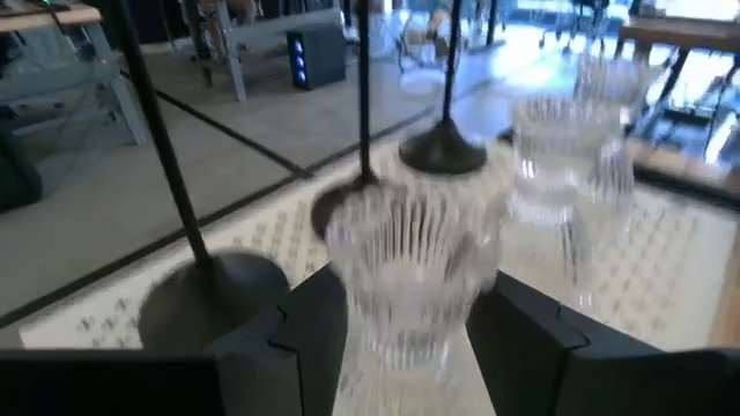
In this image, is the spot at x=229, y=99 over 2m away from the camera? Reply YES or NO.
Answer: YES
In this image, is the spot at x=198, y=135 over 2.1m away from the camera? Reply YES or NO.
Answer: YES
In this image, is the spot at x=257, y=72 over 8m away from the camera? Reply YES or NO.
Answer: NO
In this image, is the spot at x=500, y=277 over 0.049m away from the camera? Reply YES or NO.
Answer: YES
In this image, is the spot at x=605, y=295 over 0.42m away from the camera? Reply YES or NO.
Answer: NO
